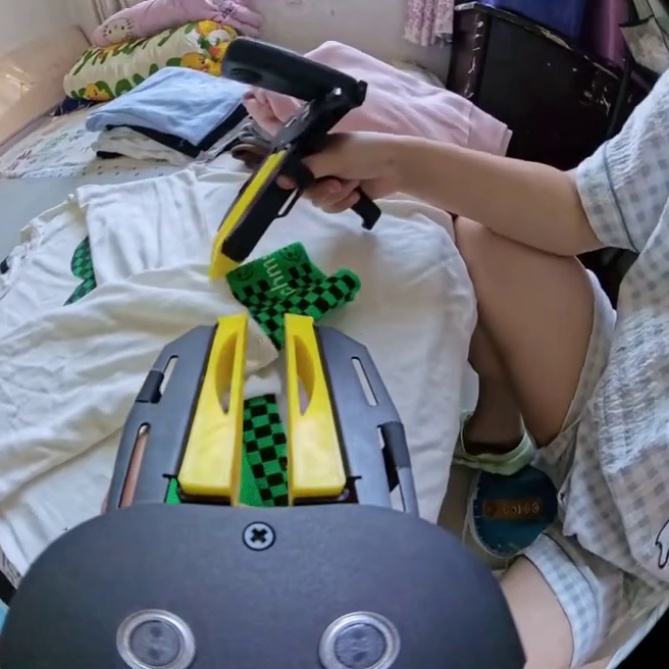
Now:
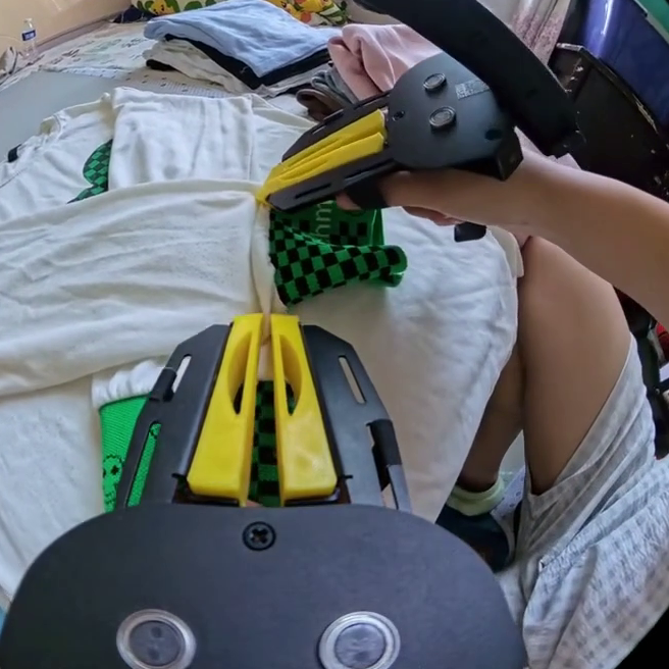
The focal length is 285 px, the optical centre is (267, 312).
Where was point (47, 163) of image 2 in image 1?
[37, 269]
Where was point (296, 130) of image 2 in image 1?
[236, 185]
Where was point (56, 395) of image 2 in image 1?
[97, 452]
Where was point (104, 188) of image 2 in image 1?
[93, 281]
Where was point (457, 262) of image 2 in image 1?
[398, 254]
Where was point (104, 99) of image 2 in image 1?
[70, 200]
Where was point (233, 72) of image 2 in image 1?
[173, 147]
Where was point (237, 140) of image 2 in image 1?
[190, 210]
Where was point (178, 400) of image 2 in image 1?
moved
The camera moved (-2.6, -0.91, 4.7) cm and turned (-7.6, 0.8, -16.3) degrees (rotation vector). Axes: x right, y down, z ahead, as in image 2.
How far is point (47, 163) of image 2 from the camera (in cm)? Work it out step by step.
Same point in image 1: (37, 269)
Lens distortion: too large to triangulate
Estimated depth ≈ 29.8 cm
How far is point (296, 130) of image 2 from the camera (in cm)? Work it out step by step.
Same point in image 1: (236, 185)
Lens distortion: too large to triangulate
Estimated depth ≈ 32.5 cm
